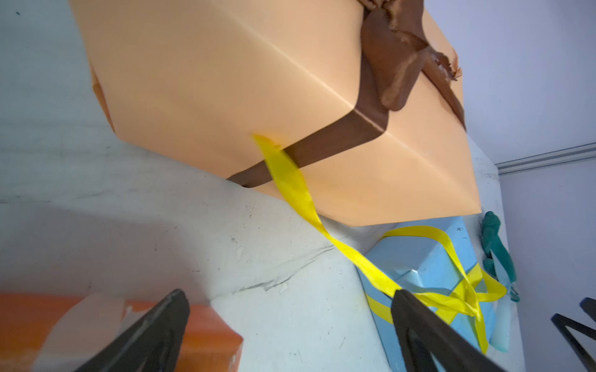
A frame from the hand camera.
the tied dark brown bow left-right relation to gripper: right
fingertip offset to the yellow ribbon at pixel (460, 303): right 17.0 cm, then down 10.9 cm, then forward 7.5 cm
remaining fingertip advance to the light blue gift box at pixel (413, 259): 9.8 cm
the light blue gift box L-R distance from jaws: right 12.5 cm
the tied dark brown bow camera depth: 8.9 cm
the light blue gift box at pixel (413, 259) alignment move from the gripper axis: right 12.5 cm, then down 7.5 cm
